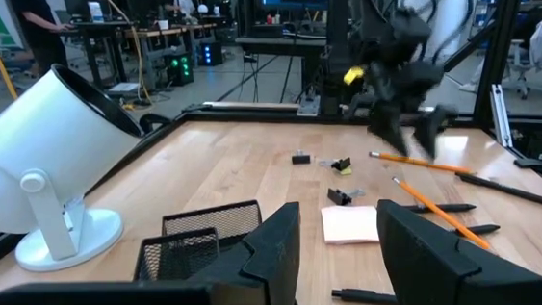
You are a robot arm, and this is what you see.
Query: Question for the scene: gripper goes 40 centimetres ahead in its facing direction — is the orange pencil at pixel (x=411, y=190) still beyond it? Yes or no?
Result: no
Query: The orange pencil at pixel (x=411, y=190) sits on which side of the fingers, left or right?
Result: right
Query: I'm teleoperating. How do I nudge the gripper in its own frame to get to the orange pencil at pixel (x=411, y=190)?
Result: right by 14.6 centimetres; down by 15.5 centimetres; forward by 33.1 centimetres
